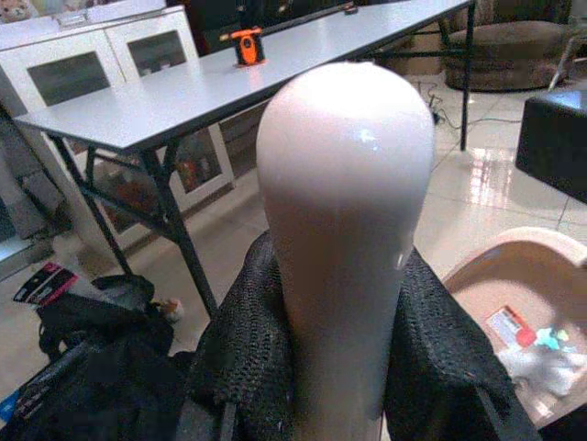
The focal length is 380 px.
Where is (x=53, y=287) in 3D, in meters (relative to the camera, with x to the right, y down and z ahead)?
(-0.608, 0.163, 0.928)

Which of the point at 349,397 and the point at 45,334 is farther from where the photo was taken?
the point at 45,334

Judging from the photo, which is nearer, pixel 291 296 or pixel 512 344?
pixel 291 296

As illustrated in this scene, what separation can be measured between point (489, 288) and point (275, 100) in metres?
0.61

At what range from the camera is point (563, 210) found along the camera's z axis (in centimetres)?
121.8

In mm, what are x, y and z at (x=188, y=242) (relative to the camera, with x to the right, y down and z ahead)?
(-218, 41, 755)

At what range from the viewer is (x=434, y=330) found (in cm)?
6.2

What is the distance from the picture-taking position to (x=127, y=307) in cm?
100.7

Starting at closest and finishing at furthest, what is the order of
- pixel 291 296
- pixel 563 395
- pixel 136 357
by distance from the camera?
pixel 291 296
pixel 563 395
pixel 136 357

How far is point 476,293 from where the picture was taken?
1.927 feet

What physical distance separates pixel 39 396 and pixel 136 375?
219 millimetres

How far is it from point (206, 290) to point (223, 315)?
2.634 ft

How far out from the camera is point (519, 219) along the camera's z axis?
1226 mm

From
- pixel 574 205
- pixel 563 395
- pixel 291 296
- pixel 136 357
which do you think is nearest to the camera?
pixel 291 296

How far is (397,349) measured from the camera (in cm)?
6.6

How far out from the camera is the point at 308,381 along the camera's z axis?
0.07 metres

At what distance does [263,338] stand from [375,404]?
3.1 centimetres

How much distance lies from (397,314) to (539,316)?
606mm

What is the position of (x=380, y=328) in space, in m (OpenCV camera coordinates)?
(0.014, 0.018, 0.061)

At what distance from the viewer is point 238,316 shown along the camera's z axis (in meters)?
0.06

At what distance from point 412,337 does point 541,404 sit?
61.3 centimetres

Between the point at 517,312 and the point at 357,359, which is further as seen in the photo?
the point at 517,312

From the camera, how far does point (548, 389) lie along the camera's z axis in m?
0.52
